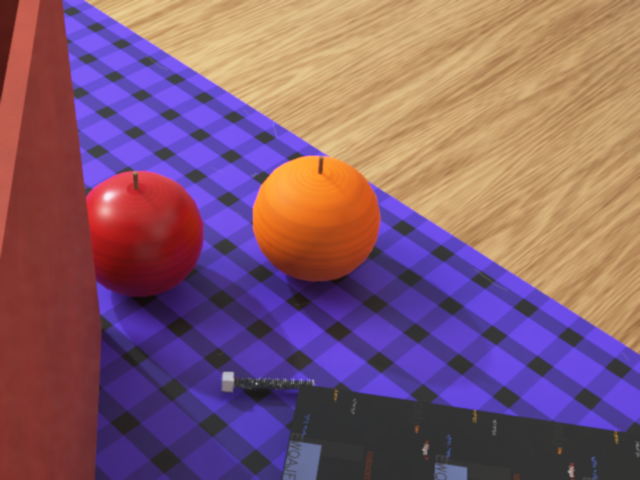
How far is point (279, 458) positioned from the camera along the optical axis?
1.534ft

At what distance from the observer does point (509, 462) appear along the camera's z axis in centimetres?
45.6

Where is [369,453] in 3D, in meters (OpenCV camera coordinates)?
(0.022, 0.095, 0.455)

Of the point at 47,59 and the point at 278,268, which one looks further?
the point at 278,268

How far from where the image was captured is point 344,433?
462mm

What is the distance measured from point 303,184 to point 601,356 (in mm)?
178

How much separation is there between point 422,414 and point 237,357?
0.325ft

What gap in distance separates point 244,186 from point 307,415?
184mm

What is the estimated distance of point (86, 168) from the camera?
2.006 feet

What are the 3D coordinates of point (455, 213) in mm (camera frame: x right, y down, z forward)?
(239, -47, 1797)

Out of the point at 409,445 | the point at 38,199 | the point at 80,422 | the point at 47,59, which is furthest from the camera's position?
the point at 409,445

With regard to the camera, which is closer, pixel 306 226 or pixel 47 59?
pixel 47 59

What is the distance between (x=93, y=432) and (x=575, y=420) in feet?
0.75

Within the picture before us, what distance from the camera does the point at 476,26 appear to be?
89.52 inches

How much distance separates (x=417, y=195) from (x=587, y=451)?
1.38 meters

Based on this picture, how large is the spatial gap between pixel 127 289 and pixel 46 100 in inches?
7.45

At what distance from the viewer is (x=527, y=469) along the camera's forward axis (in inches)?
17.87

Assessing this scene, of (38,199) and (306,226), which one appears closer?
(38,199)

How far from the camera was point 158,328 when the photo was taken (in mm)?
521

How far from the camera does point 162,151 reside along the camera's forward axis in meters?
0.63

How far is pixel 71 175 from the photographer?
40.3 cm

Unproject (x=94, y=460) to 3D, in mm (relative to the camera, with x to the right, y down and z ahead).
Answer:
(-101, 99, 455)

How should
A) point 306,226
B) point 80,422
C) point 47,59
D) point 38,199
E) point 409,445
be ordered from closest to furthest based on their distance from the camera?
point 38,199 → point 47,59 → point 80,422 → point 409,445 → point 306,226
